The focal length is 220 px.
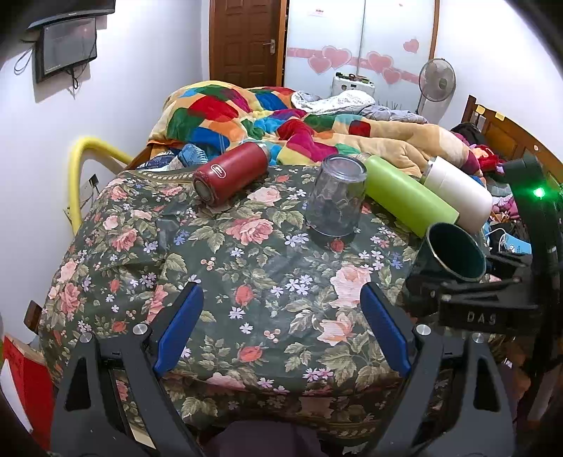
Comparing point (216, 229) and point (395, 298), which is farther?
point (216, 229)

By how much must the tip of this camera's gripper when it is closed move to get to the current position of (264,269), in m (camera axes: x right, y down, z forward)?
(-0.019, 0.012, 0.101)

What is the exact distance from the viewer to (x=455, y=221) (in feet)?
0.681

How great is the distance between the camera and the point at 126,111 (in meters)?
1.028

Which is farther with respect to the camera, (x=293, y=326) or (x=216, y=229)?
(x=216, y=229)

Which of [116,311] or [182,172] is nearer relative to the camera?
[116,311]

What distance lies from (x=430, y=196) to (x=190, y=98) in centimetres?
79.3

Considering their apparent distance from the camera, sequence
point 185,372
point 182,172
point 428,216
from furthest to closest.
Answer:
1. point 182,172
2. point 428,216
3. point 185,372

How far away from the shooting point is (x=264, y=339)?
0.587ft

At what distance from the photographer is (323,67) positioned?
160.7cm

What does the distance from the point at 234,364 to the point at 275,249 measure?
13.6 cm

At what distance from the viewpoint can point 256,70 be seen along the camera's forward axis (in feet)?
6.884

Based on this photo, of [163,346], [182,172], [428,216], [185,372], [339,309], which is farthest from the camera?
[182,172]

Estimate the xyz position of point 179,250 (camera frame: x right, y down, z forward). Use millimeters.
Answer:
(-125, 30, 242)

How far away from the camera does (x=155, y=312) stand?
186 mm

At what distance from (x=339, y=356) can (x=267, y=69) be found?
277.3 cm

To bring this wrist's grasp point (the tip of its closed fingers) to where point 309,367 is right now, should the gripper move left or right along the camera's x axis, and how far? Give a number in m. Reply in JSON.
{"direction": "right", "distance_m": 0.024}

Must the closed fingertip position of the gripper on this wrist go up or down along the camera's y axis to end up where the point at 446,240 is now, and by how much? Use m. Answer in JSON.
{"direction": "up", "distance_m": 0.021}

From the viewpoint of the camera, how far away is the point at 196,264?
0.759 ft

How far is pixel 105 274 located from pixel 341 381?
13.43 inches

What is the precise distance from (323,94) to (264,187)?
195.6 cm

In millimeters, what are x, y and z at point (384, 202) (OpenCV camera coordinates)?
(144, -33, 281)

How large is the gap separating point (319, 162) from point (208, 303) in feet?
1.494

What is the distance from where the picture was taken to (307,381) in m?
0.153

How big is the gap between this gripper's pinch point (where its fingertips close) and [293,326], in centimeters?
8.4

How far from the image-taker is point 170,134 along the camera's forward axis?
0.630 metres

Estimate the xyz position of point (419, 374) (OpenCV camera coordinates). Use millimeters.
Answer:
(43, 47, 46)
